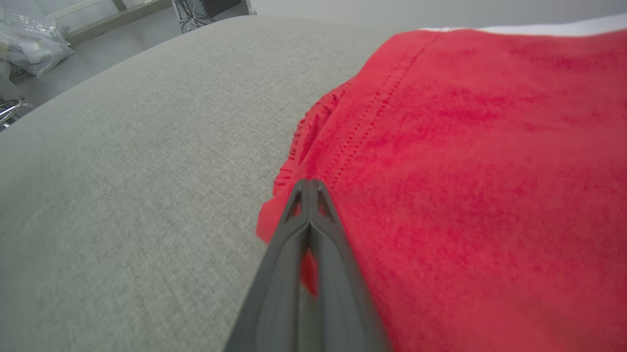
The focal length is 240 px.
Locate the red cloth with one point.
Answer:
(465, 171)

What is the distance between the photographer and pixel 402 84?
4.23 inches

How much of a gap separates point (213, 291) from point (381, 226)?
7.1cm

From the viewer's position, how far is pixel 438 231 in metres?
0.081

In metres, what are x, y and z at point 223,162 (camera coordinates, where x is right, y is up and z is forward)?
(-0.053, 0.006, 0.142)

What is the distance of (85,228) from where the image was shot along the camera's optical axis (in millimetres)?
130

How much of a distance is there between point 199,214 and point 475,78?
0.143 metres

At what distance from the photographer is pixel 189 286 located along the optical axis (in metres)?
0.097

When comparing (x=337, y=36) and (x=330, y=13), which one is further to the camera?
(x=330, y=13)

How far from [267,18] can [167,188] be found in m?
0.347

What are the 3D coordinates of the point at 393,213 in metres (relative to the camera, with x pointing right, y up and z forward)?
(0.030, -0.015, 0.087)

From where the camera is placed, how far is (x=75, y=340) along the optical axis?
93mm

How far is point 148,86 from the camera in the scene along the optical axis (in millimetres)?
241

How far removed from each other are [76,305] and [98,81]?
308 millimetres

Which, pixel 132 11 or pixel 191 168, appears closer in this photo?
pixel 191 168

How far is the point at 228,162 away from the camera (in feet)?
0.462

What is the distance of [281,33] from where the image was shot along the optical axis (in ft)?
0.976

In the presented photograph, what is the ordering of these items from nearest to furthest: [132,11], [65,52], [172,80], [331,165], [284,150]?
[331,165] < [284,150] < [172,80] < [65,52] < [132,11]
